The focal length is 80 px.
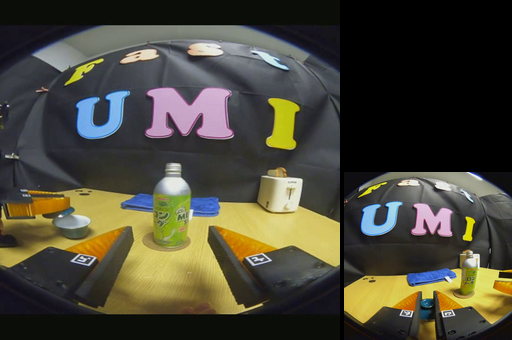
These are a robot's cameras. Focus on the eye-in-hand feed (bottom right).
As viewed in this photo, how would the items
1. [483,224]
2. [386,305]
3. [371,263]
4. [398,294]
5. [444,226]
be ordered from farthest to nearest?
1. [483,224]
2. [444,226]
3. [371,263]
4. [398,294]
5. [386,305]

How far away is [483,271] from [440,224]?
2.030 ft

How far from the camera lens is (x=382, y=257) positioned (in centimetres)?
50.1

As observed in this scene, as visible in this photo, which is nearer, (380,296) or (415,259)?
(380,296)

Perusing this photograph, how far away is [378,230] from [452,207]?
709mm

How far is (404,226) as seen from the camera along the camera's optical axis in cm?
49.9

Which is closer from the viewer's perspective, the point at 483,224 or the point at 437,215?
the point at 437,215

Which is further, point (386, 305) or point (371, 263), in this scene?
point (371, 263)

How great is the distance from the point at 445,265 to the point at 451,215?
57.5cm

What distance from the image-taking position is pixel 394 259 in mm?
540

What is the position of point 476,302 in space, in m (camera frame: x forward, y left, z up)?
(0.172, -0.172, -0.184)

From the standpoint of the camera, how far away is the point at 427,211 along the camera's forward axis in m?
0.516

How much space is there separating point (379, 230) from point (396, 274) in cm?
42.5

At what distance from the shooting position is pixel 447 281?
17.40 inches

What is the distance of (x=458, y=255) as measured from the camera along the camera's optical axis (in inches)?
29.95

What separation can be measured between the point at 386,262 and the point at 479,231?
3.540ft

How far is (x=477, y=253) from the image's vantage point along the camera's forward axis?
781 mm

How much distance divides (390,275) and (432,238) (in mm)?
507

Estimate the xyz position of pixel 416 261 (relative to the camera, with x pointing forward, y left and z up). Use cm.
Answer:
(61.0, 9.6, -5.4)

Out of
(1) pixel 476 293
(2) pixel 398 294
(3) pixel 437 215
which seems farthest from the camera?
(3) pixel 437 215

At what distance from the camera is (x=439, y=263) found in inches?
27.32

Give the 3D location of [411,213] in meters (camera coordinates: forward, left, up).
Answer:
(0.485, 0.129, 0.377)

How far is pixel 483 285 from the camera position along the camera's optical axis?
11.14 inches
